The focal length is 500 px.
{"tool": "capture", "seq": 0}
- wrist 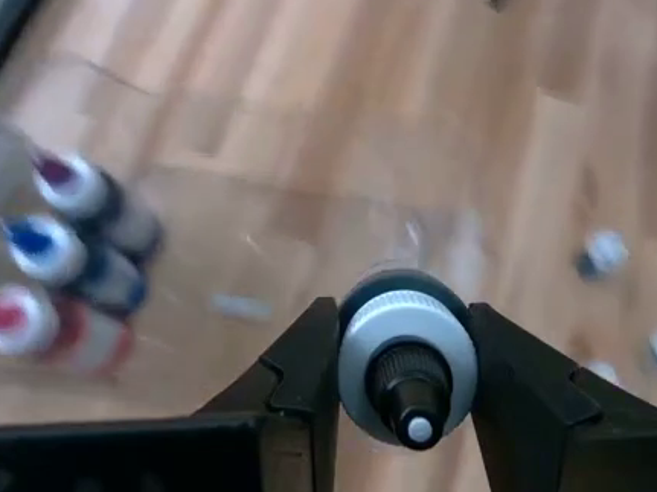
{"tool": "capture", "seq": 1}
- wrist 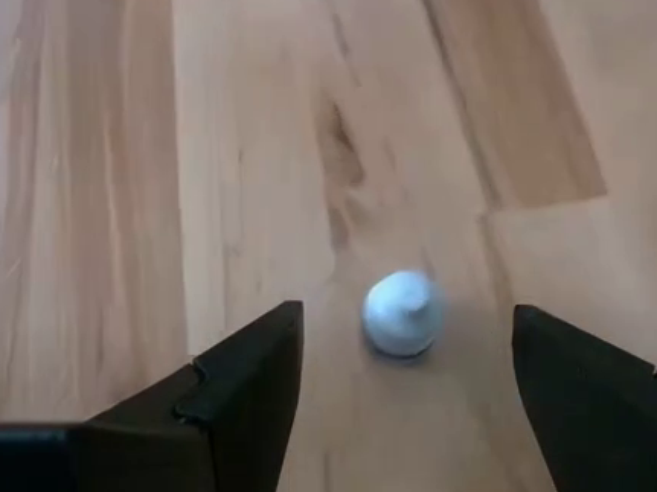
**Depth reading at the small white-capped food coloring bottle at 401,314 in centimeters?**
10 centimeters

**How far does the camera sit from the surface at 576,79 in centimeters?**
16 centimeters

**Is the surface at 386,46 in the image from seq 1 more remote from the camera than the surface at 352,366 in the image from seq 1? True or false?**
true

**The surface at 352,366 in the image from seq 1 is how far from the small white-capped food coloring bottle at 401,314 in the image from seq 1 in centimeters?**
4 centimeters

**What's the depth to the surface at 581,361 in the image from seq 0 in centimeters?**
32 centimeters

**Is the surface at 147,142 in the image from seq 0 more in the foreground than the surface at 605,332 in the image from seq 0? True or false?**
false

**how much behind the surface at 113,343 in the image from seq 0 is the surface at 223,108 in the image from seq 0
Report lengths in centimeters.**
7 centimeters

